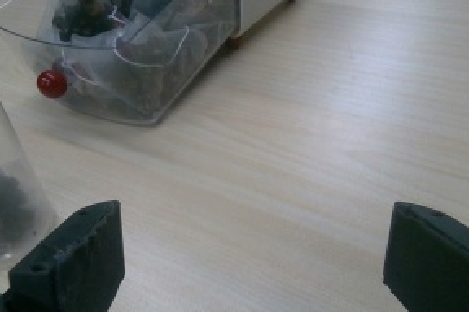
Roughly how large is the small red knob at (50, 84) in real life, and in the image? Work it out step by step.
True size ≈ 1.7 cm
Edges: (38, 84), (67, 84)
Apparent size = 67 − 38 = 29 px
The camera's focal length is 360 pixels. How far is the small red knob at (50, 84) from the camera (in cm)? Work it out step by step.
Distance from the camera = focal length × true size / apparent size = 360 × 1.7 / 29 = 21.1 cm
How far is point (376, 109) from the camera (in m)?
0.237
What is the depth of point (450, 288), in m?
0.072
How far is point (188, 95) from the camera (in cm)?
26.1
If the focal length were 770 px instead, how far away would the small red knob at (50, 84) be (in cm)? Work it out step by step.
Distance from the camera = focal length × true size / apparent size = 770 × 1.7 / 29 = 45.1 cm
